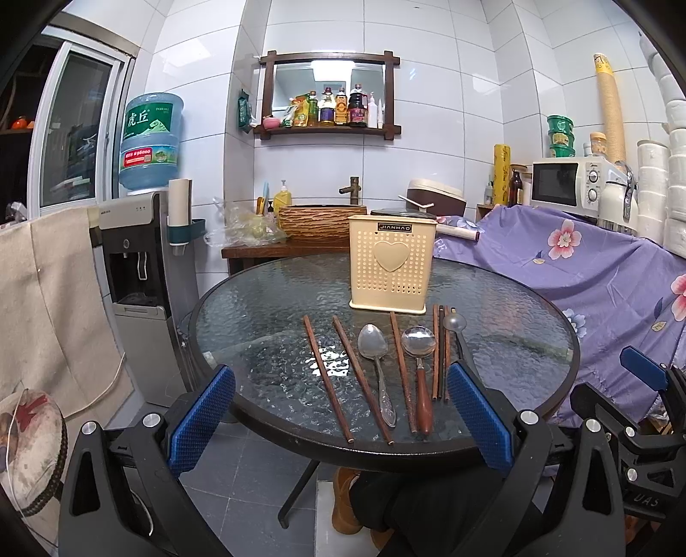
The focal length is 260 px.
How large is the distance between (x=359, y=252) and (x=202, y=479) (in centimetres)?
97.8

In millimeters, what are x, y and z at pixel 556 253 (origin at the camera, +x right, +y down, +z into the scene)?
(780, -125, 720)

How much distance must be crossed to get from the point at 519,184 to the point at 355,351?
125.7cm

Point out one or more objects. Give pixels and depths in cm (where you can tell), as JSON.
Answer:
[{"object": "small ladle-like spoon", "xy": [454, 321], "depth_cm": 36.7}, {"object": "metal spoon", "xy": [373, 347], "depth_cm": 31.6}, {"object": "round glass table", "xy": [258, 300]}, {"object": "cream holder", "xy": [391, 268], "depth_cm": 42.1}, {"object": "wooden-handled spoon", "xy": [419, 342], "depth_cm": 31.7}]

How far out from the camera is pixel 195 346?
0.323 meters

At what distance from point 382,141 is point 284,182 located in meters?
0.578

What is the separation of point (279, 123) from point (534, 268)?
1.325m

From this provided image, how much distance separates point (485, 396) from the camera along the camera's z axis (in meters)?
0.078

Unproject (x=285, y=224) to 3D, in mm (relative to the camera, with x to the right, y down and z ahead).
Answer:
(-232, -262, 1040)

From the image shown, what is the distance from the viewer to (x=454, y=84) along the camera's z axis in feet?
3.672

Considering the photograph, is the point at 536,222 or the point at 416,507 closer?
the point at 416,507

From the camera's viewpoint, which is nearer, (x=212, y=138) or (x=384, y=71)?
(x=212, y=138)

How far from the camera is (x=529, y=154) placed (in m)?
1.024

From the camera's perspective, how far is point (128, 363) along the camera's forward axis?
87.6 cm

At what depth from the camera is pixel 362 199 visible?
4.492ft

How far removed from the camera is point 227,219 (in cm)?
98.6

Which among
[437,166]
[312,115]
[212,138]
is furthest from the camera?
[437,166]

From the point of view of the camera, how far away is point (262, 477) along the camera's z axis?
2.428 feet
